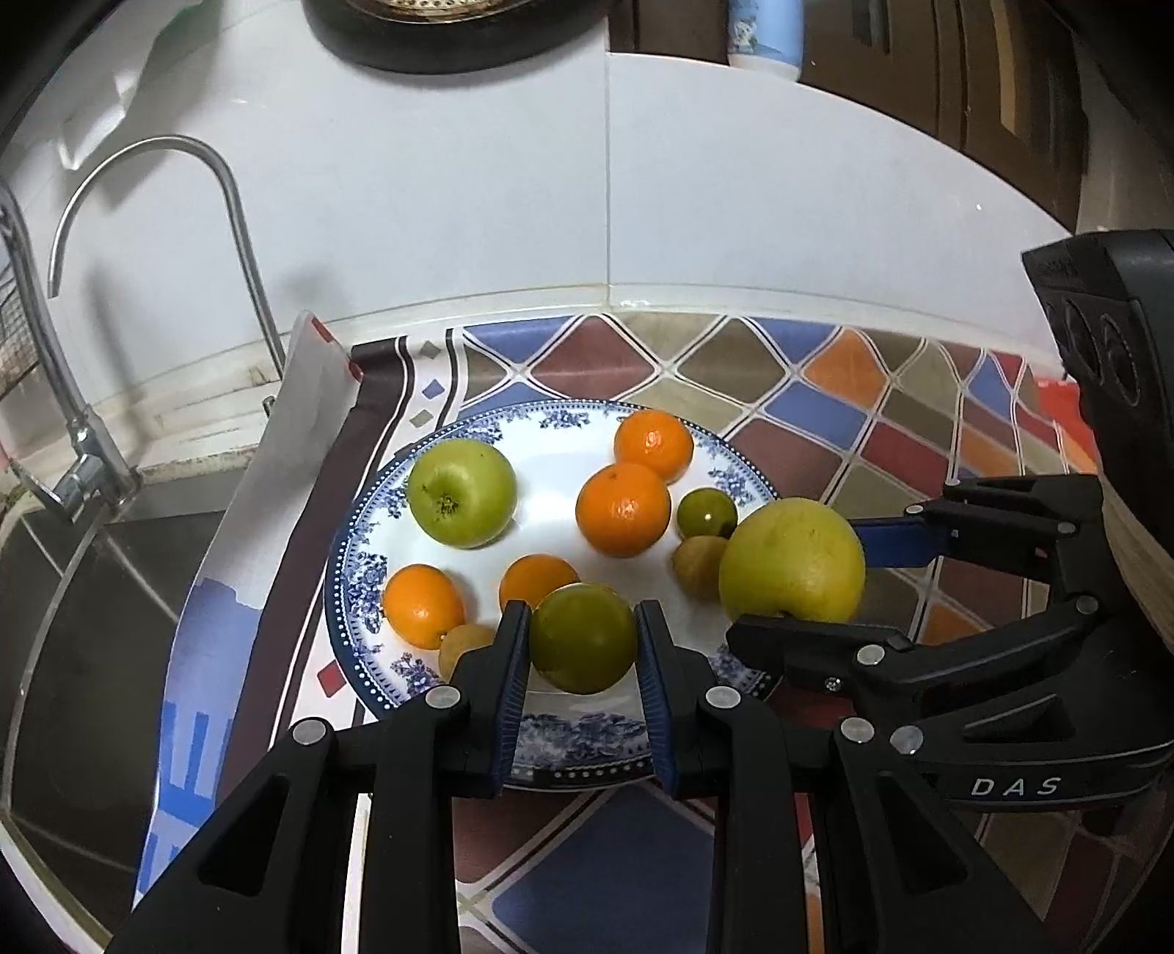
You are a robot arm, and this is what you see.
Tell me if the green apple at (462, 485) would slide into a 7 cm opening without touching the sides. Yep
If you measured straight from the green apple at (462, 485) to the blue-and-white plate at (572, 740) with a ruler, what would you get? Approx. 10.9 cm
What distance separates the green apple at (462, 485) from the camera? Approx. 18.3 cm
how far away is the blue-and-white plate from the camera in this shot Approx. 13.5 cm
